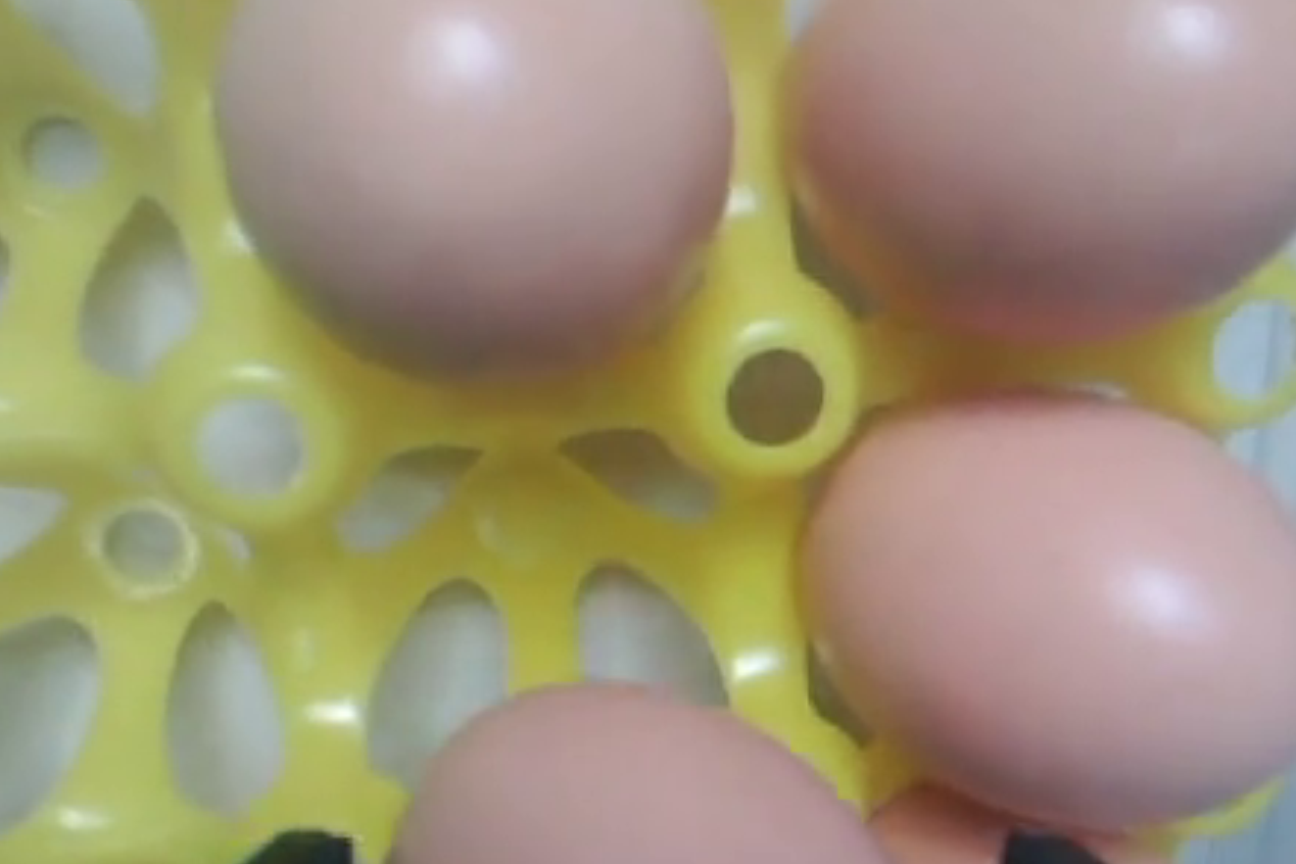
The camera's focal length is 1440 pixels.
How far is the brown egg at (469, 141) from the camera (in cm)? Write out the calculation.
Physical size: about 3.8 cm
Endpoints: (221, 141), (730, 141)
Size in pixels = 730 - 221 = 509 px
Depth = focal length * physical size / size in pixels = 1440 * 3.8 / 509 = 10.8 cm
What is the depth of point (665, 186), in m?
0.108
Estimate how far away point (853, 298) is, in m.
0.139
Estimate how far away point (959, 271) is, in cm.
12.6
